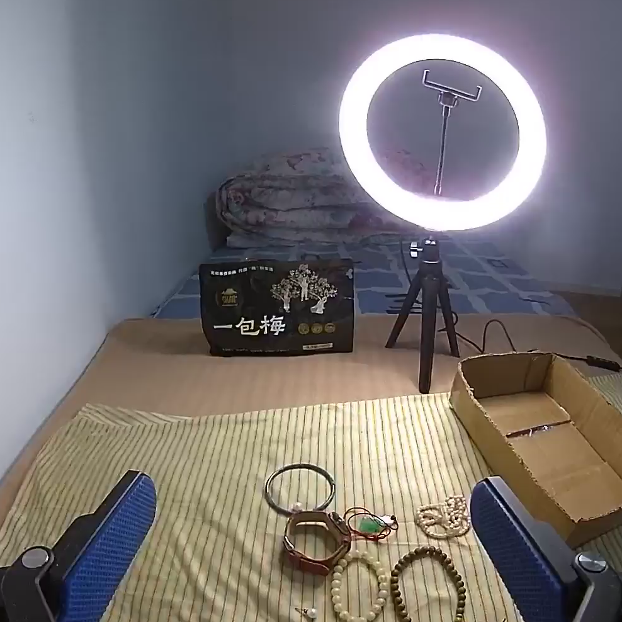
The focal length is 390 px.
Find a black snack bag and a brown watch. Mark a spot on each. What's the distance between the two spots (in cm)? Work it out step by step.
Black snack bag: at (280, 308), depth ≈ 58.0 cm
Brown watch: at (316, 542), depth ≈ 32.4 cm
Gap across the image ≈ 25.1 cm
Depth gap = 58.0 - 32.4 = 25.6 cm
Total distance = √(gap across the image² + depth gap²) = √(25.1² + 25.6²) = 35.9 cm
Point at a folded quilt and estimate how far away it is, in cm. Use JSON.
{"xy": [283, 204], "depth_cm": 117.1}
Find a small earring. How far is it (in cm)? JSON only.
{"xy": [306, 613], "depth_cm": 26.4}
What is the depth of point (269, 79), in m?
1.229
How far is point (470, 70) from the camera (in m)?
0.319
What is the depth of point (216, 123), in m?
1.201
